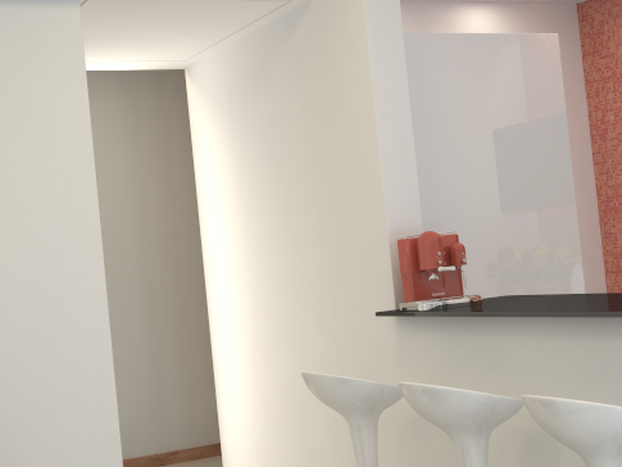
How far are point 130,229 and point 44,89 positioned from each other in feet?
12.4

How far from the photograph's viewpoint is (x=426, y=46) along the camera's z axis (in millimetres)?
5522

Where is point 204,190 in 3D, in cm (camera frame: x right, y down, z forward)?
(-67, -27, 712)

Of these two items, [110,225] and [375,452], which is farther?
[110,225]

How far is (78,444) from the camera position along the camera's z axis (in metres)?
5.03

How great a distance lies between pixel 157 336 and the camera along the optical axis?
28.9 feet

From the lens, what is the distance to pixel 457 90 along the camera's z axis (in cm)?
559

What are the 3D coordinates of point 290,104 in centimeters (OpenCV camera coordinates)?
(-11, -68, 594)

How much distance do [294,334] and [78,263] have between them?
1.47 meters

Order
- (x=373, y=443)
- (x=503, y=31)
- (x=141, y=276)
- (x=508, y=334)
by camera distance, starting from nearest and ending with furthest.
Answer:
(x=508, y=334), (x=373, y=443), (x=503, y=31), (x=141, y=276)

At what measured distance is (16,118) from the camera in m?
5.00

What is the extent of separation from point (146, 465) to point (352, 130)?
427 cm

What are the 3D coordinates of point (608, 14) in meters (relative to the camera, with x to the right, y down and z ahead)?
(2.16, -1.59, 8.22)

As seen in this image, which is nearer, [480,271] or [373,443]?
[373,443]

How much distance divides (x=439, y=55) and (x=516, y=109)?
1.69 ft

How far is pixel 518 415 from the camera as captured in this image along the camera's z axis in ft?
14.4

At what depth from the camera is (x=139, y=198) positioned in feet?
28.9

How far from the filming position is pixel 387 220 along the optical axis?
5164 millimetres

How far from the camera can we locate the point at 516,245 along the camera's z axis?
569 centimetres

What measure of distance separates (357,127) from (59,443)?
1.97 meters

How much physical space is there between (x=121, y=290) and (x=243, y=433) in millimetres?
2252

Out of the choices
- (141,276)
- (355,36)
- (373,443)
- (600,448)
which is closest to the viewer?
(600,448)
